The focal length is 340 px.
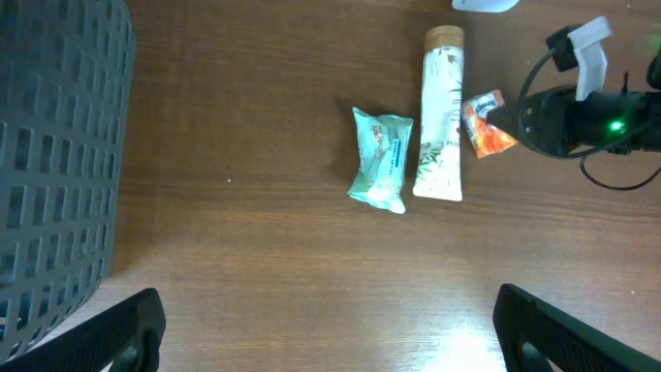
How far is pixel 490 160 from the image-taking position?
0.46m

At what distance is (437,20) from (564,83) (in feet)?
0.69

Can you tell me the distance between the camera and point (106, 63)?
32.1 cm

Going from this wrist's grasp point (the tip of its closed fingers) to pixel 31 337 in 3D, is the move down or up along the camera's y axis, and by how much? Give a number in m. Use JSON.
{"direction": "down", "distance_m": 0.076}

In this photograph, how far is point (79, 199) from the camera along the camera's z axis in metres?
0.29

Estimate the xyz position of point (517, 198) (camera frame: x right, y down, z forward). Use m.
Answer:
(0.259, 0.017, 0.466)

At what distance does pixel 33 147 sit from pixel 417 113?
39.7cm

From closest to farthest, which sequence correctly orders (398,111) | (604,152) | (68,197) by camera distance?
(68,197) < (398,111) < (604,152)

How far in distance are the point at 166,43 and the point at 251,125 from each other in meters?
0.14

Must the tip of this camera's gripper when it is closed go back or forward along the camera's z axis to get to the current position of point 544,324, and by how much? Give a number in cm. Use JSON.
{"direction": "back", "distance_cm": 2.1}

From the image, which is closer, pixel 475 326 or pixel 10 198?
pixel 10 198

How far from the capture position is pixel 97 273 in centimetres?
35.5

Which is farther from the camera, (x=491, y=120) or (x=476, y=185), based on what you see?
(x=476, y=185)

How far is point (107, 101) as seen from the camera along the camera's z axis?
0.33 metres

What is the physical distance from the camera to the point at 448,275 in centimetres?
44.7

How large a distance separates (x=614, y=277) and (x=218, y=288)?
552mm

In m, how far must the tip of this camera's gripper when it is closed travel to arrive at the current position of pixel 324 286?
0.34

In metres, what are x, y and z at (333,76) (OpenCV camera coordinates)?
(0.001, -0.144, 0.438)

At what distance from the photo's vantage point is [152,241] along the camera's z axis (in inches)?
15.74

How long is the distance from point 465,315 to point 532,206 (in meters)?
0.18

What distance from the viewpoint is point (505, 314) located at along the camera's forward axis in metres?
0.09

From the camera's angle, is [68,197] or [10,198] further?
[68,197]

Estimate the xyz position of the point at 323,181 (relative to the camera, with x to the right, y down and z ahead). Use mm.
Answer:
(-11, -7, 430)

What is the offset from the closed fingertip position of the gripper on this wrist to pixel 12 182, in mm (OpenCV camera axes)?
(-198, -37, 112)

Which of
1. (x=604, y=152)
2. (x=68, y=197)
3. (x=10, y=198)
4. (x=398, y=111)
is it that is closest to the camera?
(x=10, y=198)

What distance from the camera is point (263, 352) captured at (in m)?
0.41

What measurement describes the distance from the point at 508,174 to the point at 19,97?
1.680ft
